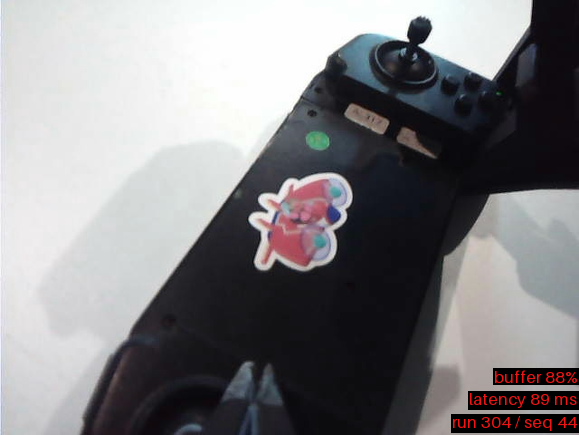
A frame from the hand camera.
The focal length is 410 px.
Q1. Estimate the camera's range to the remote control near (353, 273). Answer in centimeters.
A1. Roughly 14 cm

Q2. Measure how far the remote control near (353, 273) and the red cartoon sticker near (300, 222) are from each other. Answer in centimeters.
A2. Roughly 3 cm

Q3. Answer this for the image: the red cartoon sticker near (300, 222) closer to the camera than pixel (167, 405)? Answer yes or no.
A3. No

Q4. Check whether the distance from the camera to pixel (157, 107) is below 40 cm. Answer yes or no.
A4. Yes

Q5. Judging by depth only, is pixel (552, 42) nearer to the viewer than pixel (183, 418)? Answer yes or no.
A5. No

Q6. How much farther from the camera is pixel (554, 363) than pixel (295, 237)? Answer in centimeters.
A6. Roughly 4 cm

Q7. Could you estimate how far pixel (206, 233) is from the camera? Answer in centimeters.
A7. Roughly 14 cm

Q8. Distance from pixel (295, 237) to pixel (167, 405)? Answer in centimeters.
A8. Roughly 7 cm

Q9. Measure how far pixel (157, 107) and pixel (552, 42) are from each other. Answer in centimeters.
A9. Roughly 16 cm

